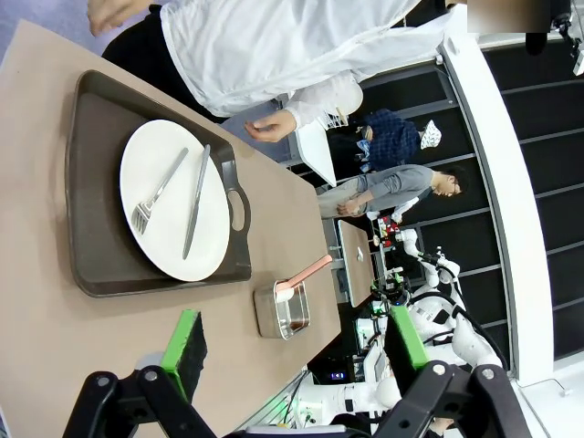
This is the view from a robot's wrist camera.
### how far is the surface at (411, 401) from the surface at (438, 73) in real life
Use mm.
5530 millimeters

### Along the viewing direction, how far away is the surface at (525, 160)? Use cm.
367.6 centimeters

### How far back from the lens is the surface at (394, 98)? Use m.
4.795 meters

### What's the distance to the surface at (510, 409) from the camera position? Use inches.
2.8 inches

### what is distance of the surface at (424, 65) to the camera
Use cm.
459.7 centimeters

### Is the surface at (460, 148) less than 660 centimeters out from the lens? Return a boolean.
true

